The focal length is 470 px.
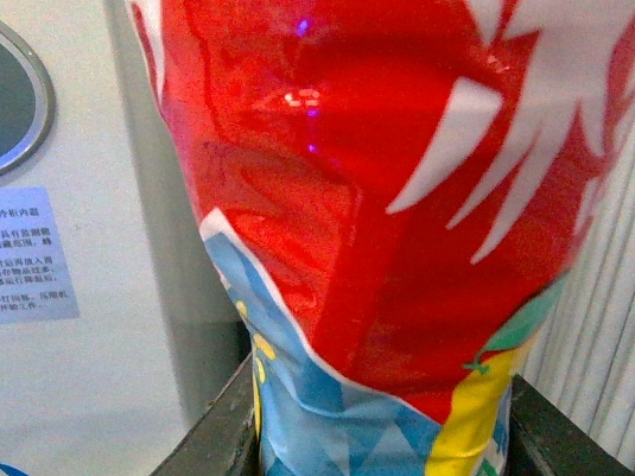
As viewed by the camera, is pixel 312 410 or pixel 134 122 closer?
pixel 312 410

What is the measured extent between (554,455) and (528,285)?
29mm

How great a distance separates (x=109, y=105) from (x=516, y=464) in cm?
22.1

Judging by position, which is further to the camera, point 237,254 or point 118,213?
point 118,213

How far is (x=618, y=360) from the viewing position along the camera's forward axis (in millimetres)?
527

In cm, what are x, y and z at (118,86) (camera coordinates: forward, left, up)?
(22.2, 9.3, 7.1)

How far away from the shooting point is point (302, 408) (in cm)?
6.3

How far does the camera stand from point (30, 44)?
8.18 inches

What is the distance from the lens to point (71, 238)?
24.4cm

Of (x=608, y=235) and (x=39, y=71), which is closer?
(x=39, y=71)

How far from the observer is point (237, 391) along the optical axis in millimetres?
80

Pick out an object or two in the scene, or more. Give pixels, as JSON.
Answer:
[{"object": "drink", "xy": [353, 179]}]

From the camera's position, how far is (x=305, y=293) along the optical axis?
60 mm

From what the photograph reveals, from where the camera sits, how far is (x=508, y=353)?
6.3 cm

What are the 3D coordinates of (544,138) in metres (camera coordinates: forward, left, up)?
(0.051, -0.025, 0.011)

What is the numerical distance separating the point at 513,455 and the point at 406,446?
0.029 m

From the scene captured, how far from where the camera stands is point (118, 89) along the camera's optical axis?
22.2cm

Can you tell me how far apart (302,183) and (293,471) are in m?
0.040
